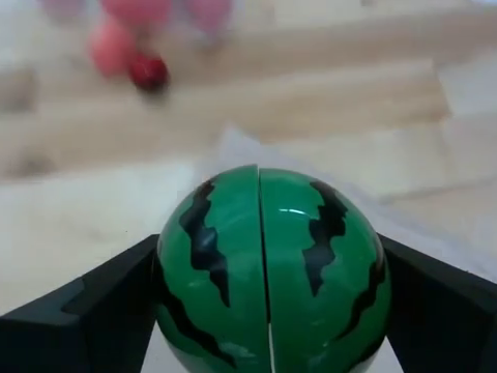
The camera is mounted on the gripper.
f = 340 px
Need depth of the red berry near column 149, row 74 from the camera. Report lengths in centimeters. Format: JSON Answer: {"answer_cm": 19.1}
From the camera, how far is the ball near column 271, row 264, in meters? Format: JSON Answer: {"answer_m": 0.067}
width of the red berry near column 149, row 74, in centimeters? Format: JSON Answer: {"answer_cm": 2.4}
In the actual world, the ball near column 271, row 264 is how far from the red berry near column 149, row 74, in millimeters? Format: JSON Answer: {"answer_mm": 158}
